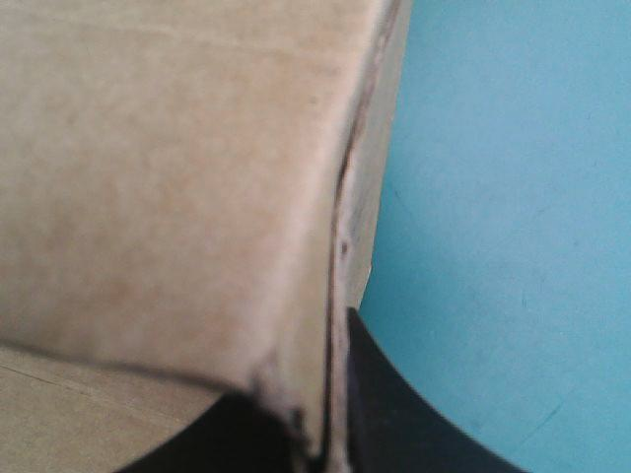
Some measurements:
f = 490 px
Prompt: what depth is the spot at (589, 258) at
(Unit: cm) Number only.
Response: 24.2

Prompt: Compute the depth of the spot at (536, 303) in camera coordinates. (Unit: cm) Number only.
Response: 24.5

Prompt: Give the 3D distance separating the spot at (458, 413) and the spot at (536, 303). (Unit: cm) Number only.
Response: 6.8

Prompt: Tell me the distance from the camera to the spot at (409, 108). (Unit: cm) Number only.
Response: 25.9

